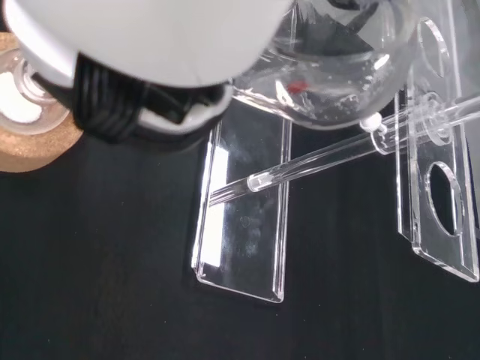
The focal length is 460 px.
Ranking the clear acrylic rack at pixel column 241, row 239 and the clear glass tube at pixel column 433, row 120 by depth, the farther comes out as the clear acrylic rack.
